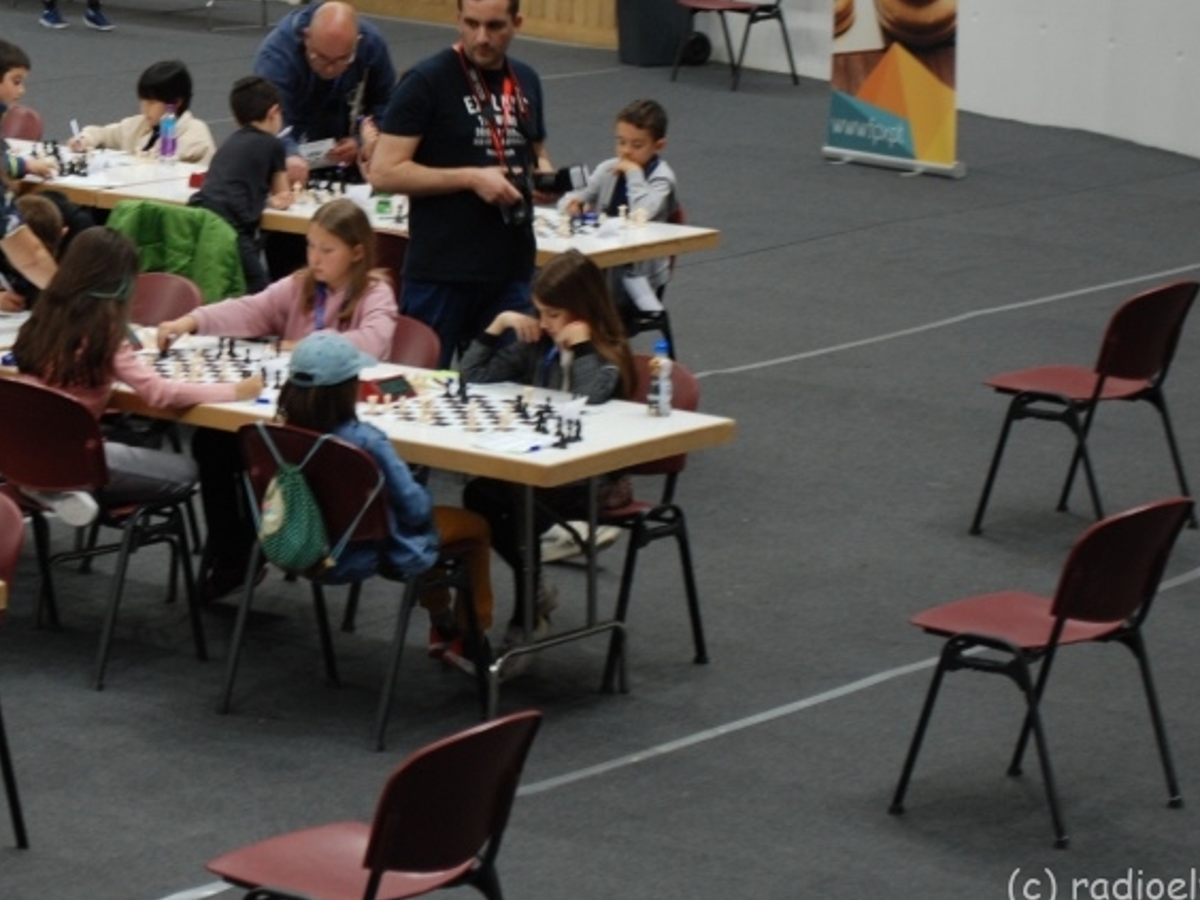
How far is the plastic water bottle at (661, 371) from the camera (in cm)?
791.4
